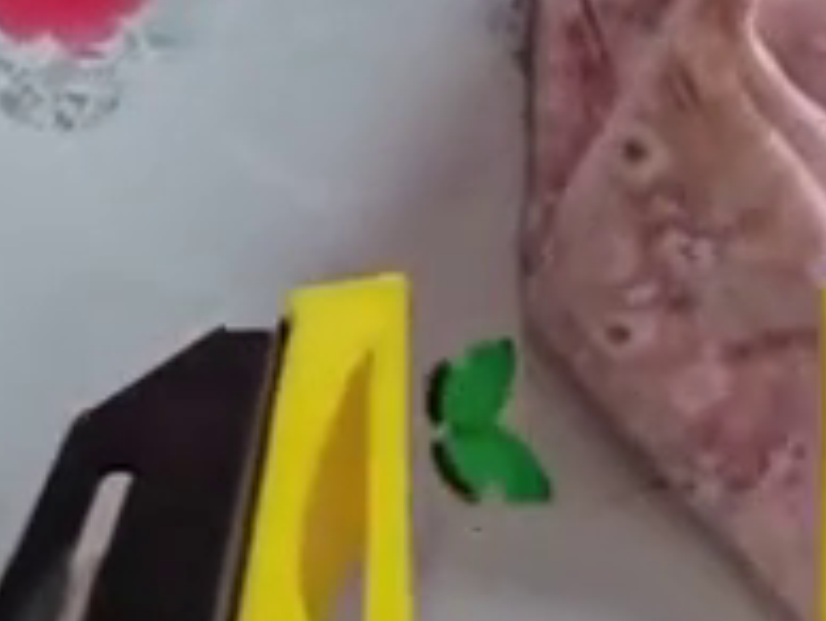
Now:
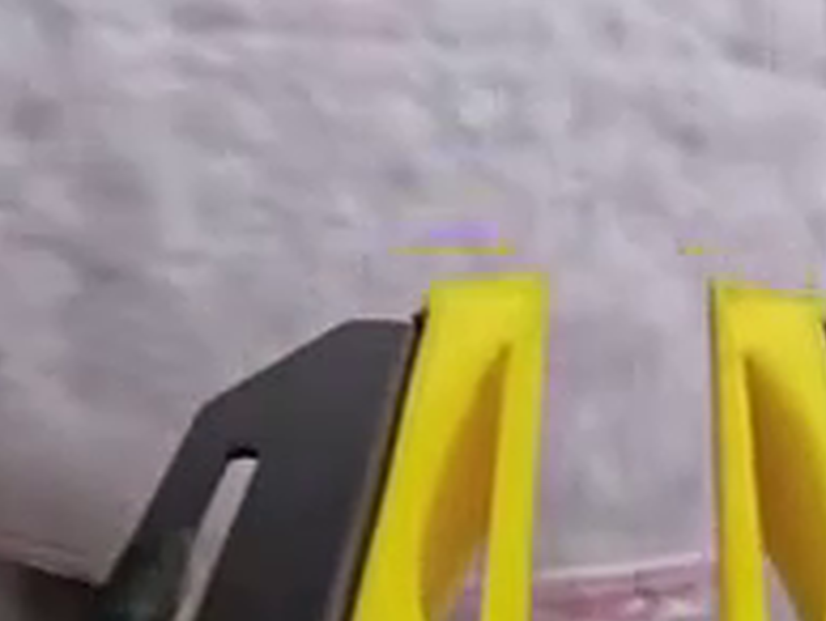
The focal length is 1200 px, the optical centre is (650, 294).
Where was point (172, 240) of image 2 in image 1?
hidden
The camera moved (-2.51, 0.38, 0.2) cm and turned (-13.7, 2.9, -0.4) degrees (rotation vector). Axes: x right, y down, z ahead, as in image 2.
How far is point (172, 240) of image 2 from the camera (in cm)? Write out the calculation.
In image 1: hidden, so can't triangulate
Depth by eye ≈ 22.3 cm
